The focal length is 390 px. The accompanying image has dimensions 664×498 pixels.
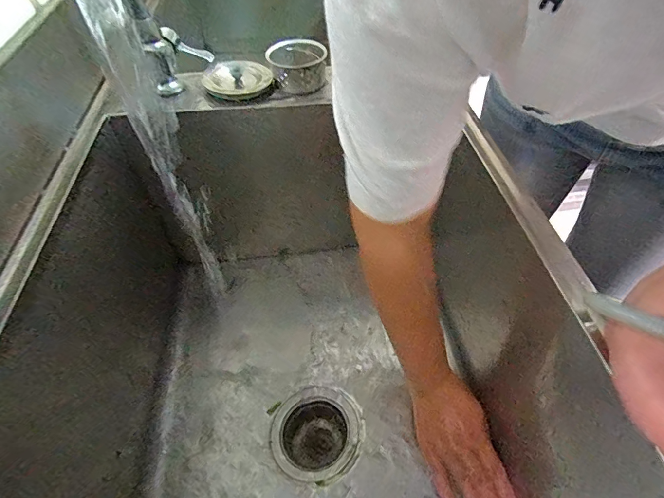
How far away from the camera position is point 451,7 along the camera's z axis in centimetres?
18.7

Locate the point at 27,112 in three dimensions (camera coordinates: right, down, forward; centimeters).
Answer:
(-26.2, -12.0, 36.5)

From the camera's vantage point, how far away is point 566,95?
0.25 meters

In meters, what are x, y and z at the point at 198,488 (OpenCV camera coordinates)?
(-0.146, 0.269, 0.464)

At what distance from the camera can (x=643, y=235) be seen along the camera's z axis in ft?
1.57

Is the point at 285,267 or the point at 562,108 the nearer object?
the point at 562,108

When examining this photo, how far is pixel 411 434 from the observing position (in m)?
0.48

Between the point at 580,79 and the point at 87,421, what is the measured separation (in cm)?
58.4

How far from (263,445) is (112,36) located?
44.7 centimetres

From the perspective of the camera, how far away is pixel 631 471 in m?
0.32

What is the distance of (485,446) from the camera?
427 mm

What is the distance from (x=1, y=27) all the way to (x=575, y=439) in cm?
66.7

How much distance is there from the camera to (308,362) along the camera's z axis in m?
0.55

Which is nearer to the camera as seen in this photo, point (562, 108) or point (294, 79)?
point (562, 108)

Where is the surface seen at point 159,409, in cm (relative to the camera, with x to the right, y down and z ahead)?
(-20.9, 19.8, 51.3)

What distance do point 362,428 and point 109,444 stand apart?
0.29m

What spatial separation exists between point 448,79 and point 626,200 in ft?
1.45

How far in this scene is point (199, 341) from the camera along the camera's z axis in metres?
0.58

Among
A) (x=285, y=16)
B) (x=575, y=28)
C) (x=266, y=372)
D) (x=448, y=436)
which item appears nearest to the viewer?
(x=575, y=28)

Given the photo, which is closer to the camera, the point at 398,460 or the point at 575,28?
the point at 575,28

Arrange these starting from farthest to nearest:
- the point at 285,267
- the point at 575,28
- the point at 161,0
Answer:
1. the point at 161,0
2. the point at 285,267
3. the point at 575,28

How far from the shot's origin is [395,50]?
0.712 feet

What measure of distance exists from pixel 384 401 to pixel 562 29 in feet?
1.49
